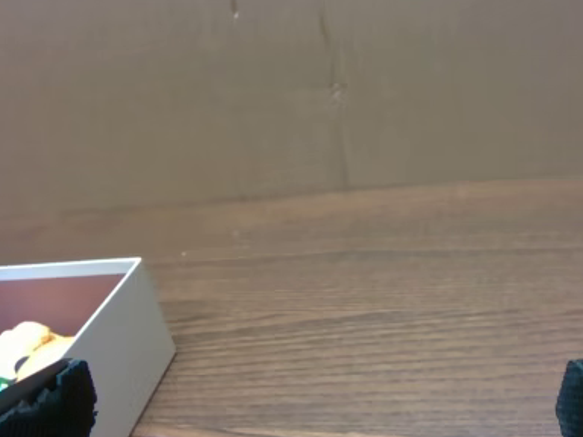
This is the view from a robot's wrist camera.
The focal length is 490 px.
1. Which sits closer to the camera, pixel (29,336) or pixel (403,201), in this frame?
Pixel (29,336).
2. Estimate the camera's range to pixel (488,214). Use mm.
515 millimetres.
3. Which of pixel (26,222) and pixel (582,166) is at the front, depth-wise?
Pixel (582,166).
4. Not the pixel distance, the real one: how far is pixel (29,336) from pixel (26,222), in mm?
442 millimetres.
